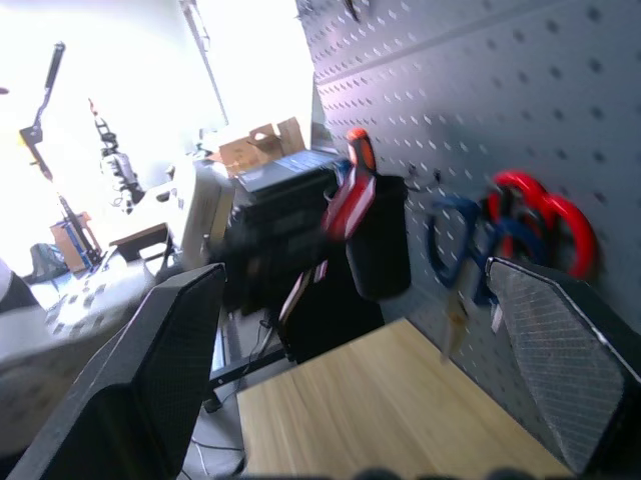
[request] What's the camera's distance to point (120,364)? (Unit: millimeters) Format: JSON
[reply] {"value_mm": 64}
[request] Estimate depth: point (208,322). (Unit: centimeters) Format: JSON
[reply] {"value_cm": 9.3}
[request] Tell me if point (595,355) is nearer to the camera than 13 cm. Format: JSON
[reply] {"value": true}
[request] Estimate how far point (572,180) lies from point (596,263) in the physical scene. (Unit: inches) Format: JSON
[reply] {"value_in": 2.0}
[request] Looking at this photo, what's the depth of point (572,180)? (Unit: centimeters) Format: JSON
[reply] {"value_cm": 23.2}
